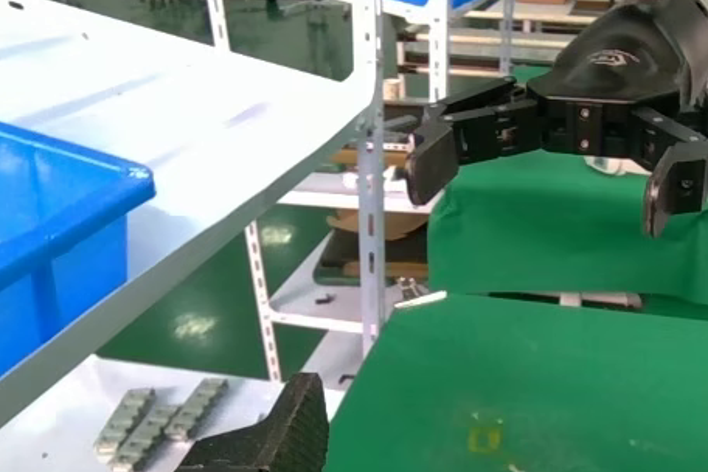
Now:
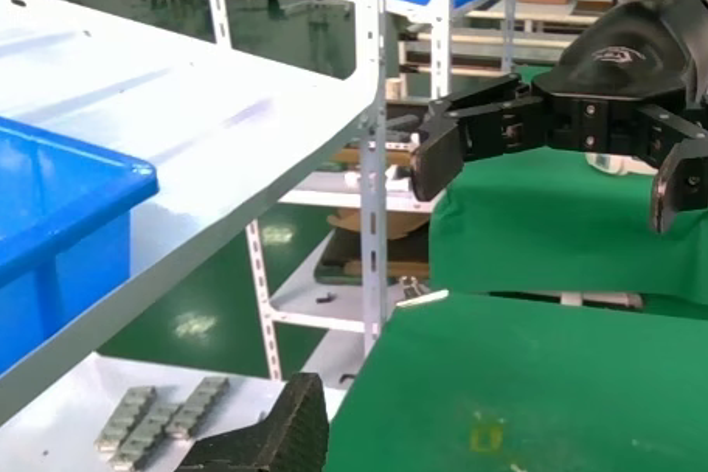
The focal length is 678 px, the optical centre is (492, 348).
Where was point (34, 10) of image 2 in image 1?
[32, 12]
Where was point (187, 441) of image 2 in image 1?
[186, 442]
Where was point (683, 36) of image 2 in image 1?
[677, 39]
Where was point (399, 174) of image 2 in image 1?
[397, 175]
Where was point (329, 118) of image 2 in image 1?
[326, 120]
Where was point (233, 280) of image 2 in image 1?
[232, 281]
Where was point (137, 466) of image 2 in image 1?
[136, 468]
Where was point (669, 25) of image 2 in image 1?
[664, 28]
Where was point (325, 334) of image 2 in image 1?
[324, 335]
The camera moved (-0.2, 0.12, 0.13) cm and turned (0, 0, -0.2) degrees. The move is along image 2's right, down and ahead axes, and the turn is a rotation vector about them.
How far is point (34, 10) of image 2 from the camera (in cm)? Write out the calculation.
In image 1: (32, 12)
Lens distortion: small
Corrected for the turn = (32, 12) rotated by (0, 0, 0.2) degrees = (33, 10)
Parallax in x = 33 - 34 = -1 px, too small to triangulate
Estimated depth ≈ 74.6 cm
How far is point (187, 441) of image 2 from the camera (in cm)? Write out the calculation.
In image 1: (186, 442)
Lens distortion: small
Corrected for the turn = (186, 442) rotated by (0, 0, 0.2) degrees = (186, 441)
Parallax in x = 186 - 187 = -1 px, too small to triangulate
Estimated depth ≈ 83.6 cm
